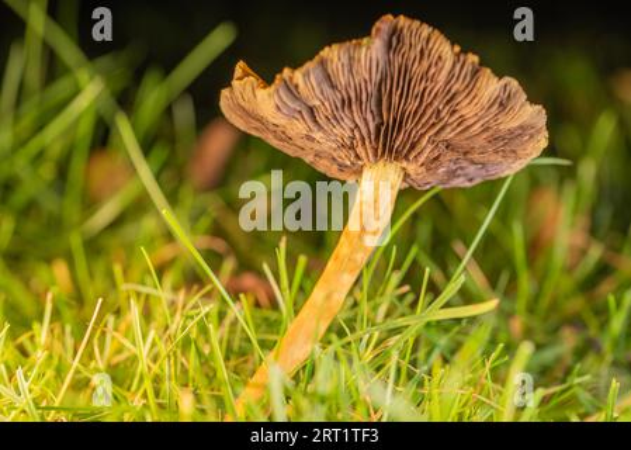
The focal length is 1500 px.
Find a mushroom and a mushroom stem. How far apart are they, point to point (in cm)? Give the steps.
Mushroom: at (381, 142), depth ≈ 22.9 cm
Mushroom stem: at (335, 274), depth ≈ 23.2 cm
Gap across the image ≈ 2.2 cm
Depth gap = 23.2 − 22.9 = 0.3 cm
Distance = √(gap across the image² + depth gap²) = √(2.2² + 0.3²) = 2.2 cm
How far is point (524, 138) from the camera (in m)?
0.230
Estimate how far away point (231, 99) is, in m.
0.229
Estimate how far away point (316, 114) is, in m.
0.224
